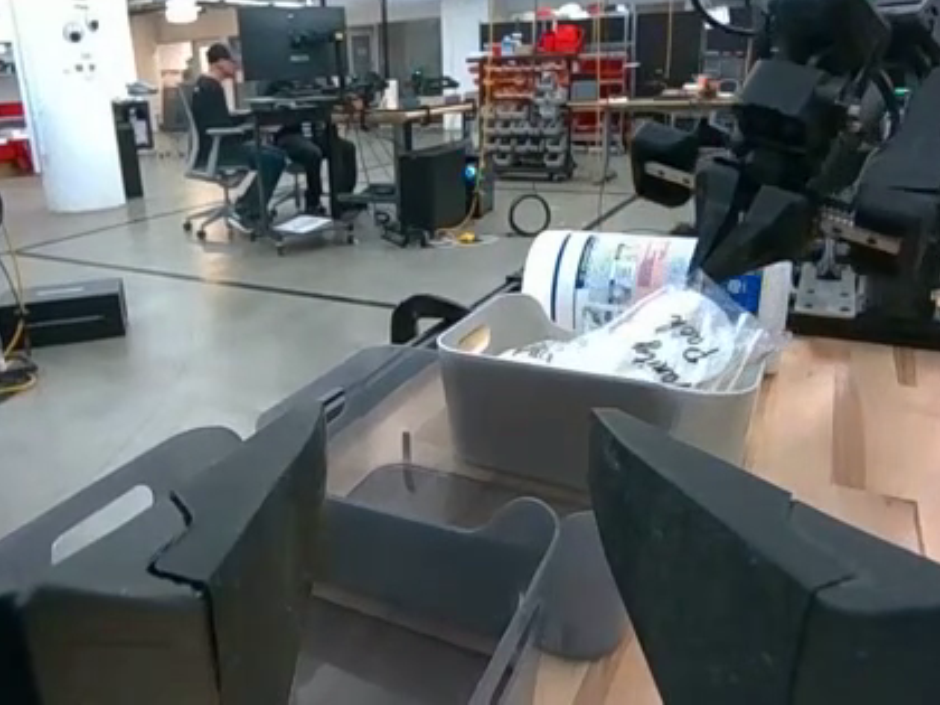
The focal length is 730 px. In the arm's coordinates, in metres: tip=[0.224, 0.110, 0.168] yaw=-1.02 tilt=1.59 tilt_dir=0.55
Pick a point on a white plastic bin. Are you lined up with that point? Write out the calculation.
White plastic bin: at (522, 403)
Spot straight below the gripper: below the picture
Offset right in the picture ≈ 0.050 m
Offset up in the picture ≈ 0.236 m
Picture right, in the arm's axes = (cos(yaw), sin(yaw)) = (cos(-1.02), sin(-1.02)) = (0.523, -0.852)
Picture up, in the arm's axes = (-sin(yaw), cos(yaw)) = (0.852, 0.523)
Move = offset right * picture right + offset up * picture up = 0.050 * (0.523, -0.852) + 0.236 * (0.852, 0.523) = (0.227, 0.081) m
Goal = tip + move = (0.224, 0.110) + (0.227, 0.081) = (0.451, 0.191) m
Length of the move = sqrt(0.227^2 + 0.081^2) = 0.241 m
Lined up (within 0.02 m)? 0.241 >= 0.02, so no
